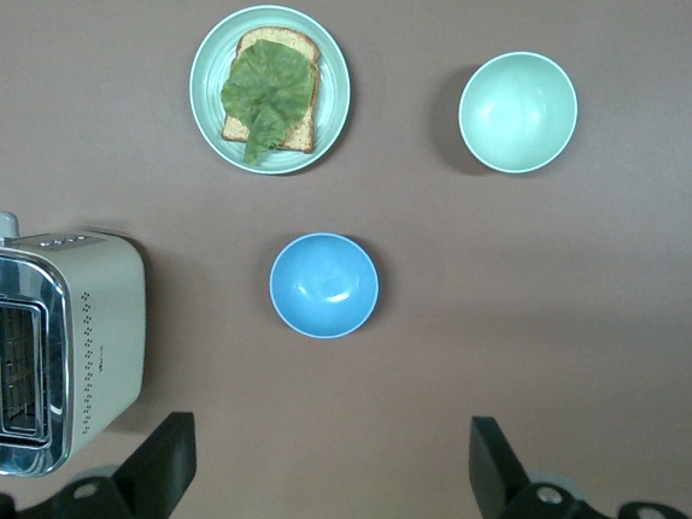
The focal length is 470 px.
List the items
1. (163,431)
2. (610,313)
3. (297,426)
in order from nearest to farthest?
(163,431) → (610,313) → (297,426)

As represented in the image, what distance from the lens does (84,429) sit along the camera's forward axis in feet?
1.756

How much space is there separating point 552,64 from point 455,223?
0.215 meters

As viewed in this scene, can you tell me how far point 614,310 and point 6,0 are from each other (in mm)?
884

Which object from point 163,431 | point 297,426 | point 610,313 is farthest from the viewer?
point 297,426

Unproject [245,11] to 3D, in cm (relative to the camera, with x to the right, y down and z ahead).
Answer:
(-12.2, -30.1, 57.2)

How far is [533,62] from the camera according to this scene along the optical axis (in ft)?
1.728

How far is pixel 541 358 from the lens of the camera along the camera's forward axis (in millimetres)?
625

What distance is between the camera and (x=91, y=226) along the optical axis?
65.2 centimetres

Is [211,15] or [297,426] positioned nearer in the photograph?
[211,15]

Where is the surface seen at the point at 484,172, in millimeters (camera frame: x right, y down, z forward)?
(178, -112, 596)

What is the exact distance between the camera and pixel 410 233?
61.7 cm

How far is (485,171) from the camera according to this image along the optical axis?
0.596m

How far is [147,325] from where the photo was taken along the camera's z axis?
66.8 centimetres

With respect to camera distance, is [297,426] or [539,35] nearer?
[539,35]

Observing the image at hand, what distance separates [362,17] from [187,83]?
0.782 feet

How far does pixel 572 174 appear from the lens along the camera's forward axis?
58.6cm

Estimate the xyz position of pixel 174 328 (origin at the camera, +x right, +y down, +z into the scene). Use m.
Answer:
(-0.242, 0.097, 0.666)

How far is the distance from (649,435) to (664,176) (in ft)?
1.165

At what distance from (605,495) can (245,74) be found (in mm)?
755

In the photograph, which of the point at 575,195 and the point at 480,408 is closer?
the point at 575,195

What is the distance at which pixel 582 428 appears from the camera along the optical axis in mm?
635

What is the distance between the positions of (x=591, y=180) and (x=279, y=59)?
41.9 cm
